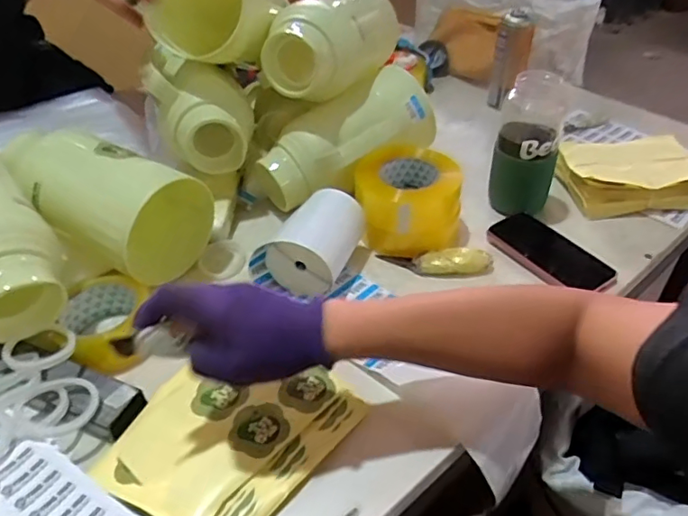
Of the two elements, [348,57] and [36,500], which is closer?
[36,500]

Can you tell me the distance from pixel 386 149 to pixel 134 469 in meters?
0.470

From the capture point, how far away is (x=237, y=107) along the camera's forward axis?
0.781 meters

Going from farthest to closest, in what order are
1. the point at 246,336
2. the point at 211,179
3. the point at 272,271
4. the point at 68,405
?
the point at 211,179, the point at 272,271, the point at 68,405, the point at 246,336

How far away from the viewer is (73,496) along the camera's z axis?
1.474 ft

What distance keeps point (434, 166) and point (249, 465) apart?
435 millimetres

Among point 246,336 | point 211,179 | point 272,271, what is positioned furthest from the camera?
point 211,179

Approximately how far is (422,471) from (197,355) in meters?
0.225

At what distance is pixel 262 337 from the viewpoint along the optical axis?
0.426 m

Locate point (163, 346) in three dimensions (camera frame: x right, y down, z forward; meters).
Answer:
(-0.139, 0.069, 0.429)

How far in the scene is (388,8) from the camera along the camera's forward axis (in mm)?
814

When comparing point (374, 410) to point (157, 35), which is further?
point (157, 35)

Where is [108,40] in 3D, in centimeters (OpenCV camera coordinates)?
(-44.8, -41.7, 106.9)

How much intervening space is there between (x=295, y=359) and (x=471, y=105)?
74.6cm

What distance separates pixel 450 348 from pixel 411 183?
1.149ft

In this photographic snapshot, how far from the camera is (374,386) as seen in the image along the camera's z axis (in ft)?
1.812

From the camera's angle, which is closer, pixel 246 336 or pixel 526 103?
pixel 246 336

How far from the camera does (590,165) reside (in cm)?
76.9

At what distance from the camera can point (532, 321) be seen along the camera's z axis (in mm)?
428

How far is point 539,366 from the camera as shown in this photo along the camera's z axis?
44.1 centimetres

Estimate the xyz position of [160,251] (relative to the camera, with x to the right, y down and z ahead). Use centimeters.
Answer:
(-23.6, -0.9, 71.9)

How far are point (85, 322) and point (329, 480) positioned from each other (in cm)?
33.9

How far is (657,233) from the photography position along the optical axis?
0.731 m
